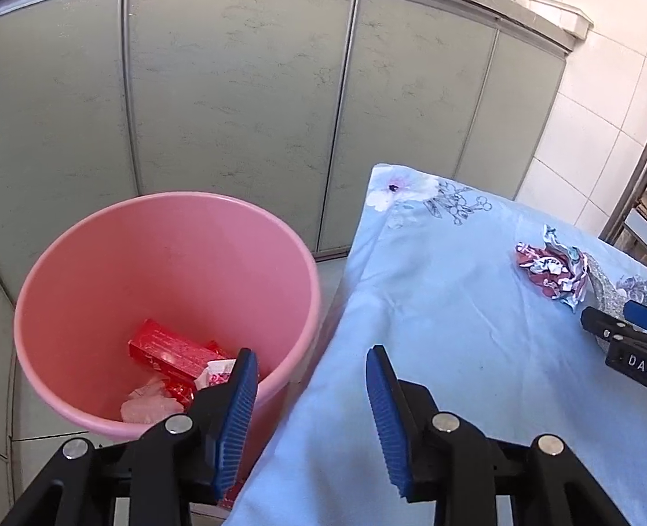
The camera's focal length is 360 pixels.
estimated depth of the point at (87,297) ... 26.6 cm
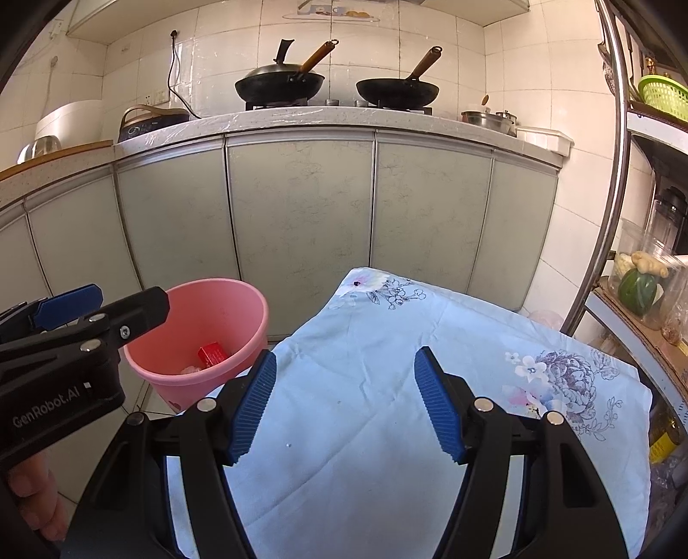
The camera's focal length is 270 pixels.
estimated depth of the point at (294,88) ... 67.3 cm
